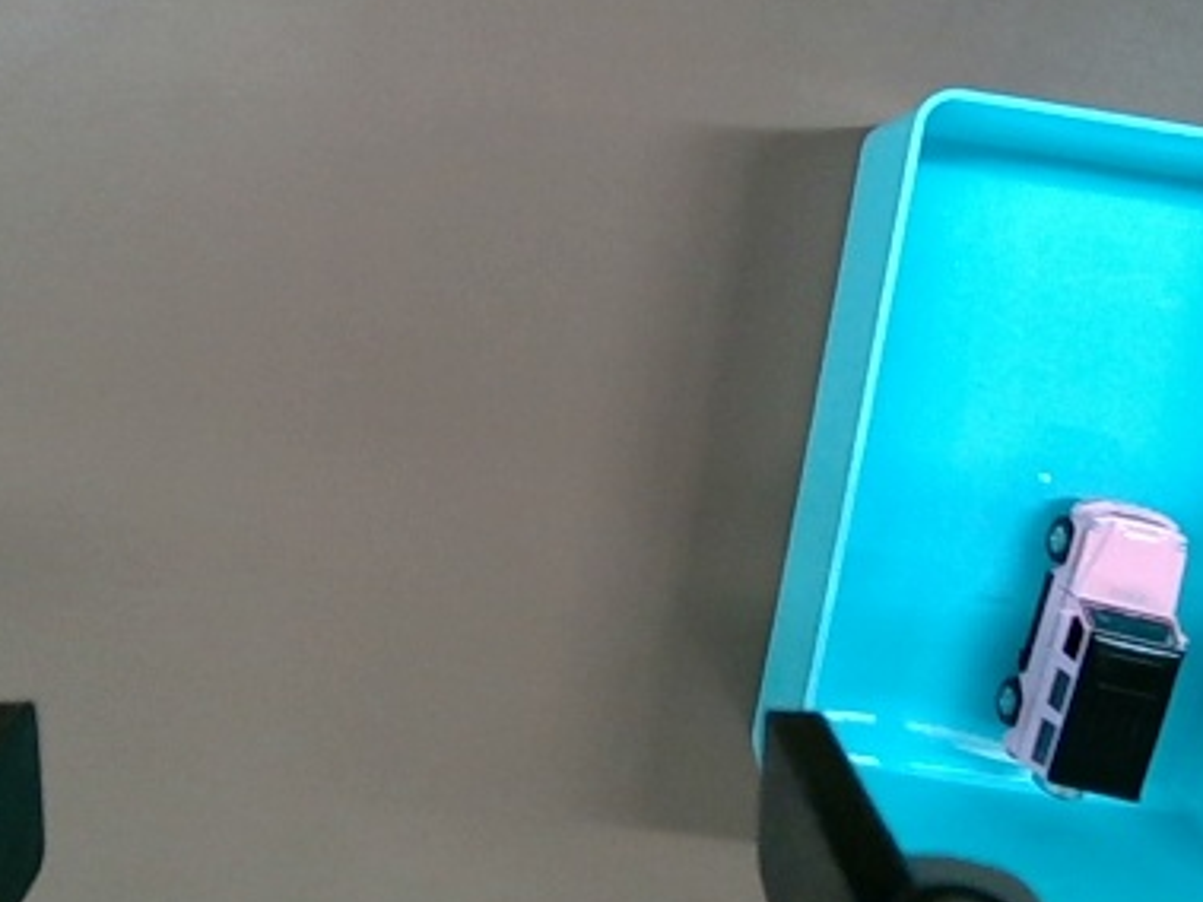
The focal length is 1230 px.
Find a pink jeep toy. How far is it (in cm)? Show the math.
Position in the image: (1090, 697)
Endpoints: (1055, 790), (1141, 511)
Apparent size = √((1141 - 1055)² + (790 - 511)²) = 292 px
True size ≈ 12.9 cm
Distance from the camera = focal length × true size / apparent size = 1230 × 12.9 / 292 = 54.3 cm
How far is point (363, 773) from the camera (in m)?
0.587
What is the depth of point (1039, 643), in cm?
56.0
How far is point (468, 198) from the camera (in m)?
0.558
